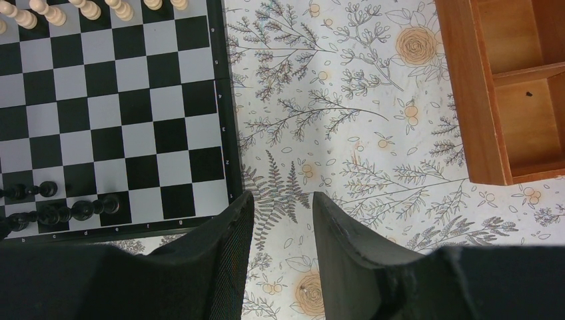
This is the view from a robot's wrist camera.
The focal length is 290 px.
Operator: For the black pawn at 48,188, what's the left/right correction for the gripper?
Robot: Left by 22.7 centimeters.
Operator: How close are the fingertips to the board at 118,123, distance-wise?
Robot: 21.4 centimeters.
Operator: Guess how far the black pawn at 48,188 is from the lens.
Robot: 27.3 centimeters.
